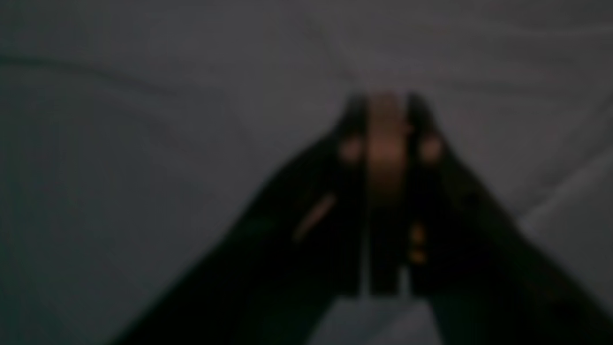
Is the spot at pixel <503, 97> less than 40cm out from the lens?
Yes
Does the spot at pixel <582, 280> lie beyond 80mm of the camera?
Yes
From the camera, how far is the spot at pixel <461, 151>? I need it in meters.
0.166m
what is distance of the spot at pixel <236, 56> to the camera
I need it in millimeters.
160mm
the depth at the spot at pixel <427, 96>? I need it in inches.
6.4in
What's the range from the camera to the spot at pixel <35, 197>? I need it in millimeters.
166mm
